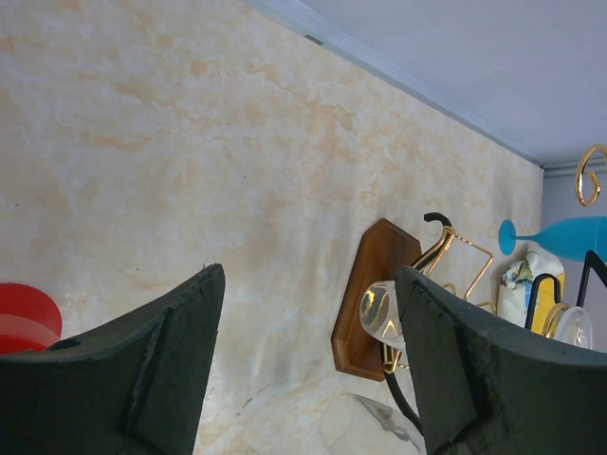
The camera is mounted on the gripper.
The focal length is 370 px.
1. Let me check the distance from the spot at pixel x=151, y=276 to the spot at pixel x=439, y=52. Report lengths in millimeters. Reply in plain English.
The distance from the spot at pixel x=151, y=276 to the spot at pixel x=439, y=52 is 471 mm.
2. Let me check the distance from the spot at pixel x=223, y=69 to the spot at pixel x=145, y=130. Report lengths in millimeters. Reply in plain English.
The distance from the spot at pixel x=223, y=69 to the spot at pixel x=145, y=130 is 108 mm.
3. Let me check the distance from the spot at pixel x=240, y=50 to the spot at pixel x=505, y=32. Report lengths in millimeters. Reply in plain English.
The distance from the spot at pixel x=240, y=50 to the spot at pixel x=505, y=32 is 331 mm.
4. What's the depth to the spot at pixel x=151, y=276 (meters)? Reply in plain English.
The spot at pixel x=151, y=276 appears at a camera distance of 0.347 m.
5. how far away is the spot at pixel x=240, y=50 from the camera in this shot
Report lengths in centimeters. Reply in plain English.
Along the camera's viewing axis, the spot at pixel x=240, y=50 is 40.0 cm out.
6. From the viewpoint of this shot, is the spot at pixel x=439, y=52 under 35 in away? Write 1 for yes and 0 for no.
1
